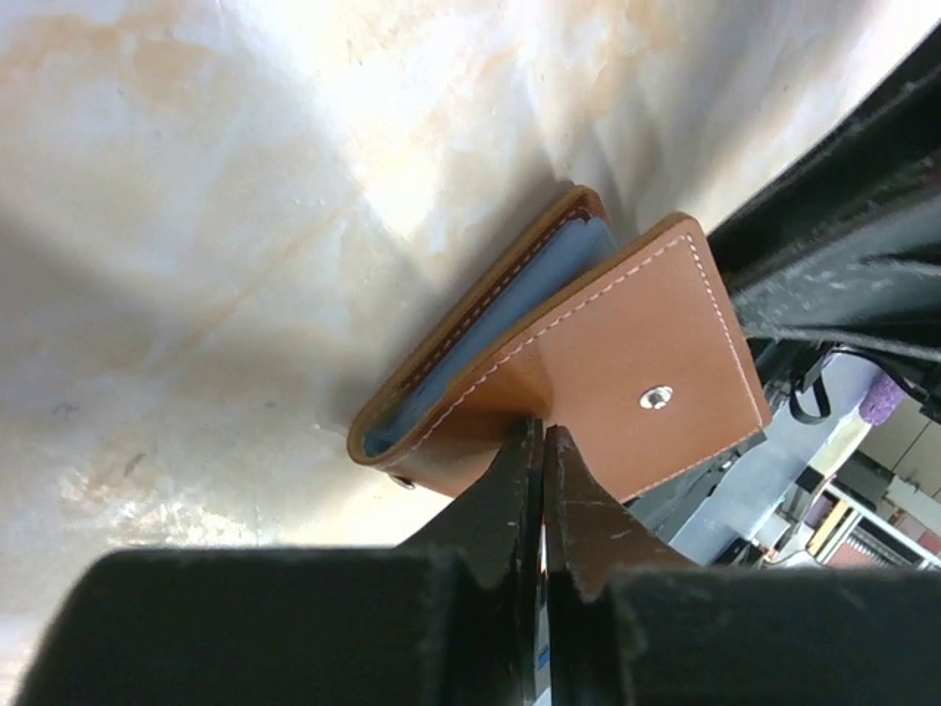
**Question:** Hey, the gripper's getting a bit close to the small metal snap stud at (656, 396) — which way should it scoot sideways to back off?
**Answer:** left

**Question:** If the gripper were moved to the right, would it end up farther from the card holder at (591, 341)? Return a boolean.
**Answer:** false

